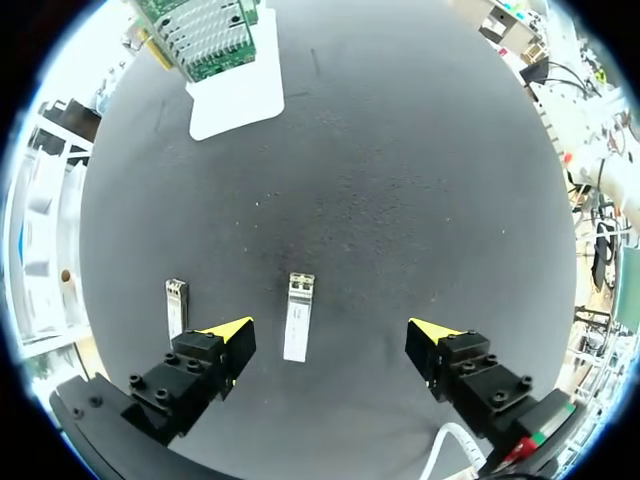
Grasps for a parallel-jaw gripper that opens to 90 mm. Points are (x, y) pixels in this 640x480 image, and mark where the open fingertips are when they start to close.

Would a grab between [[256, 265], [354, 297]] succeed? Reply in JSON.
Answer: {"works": true}

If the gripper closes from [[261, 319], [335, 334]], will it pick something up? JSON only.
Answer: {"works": true}

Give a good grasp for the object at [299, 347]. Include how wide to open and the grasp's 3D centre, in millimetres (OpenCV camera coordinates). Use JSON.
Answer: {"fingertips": [[270, 315], [327, 322]], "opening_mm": 36, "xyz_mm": [-20, 47, 125]}

